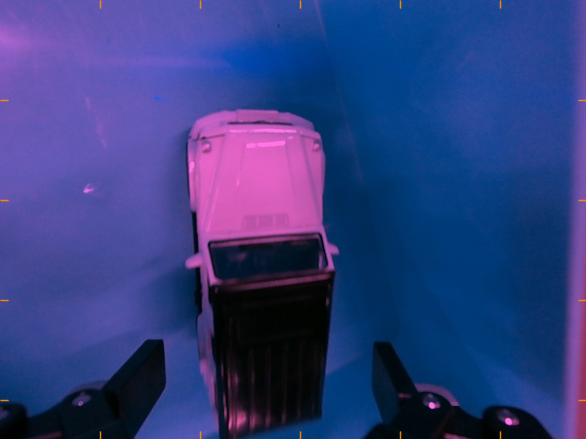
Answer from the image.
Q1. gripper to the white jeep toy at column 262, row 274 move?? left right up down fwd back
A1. 0.0 inches to the left, 1.9 inches up, 1.7 inches back

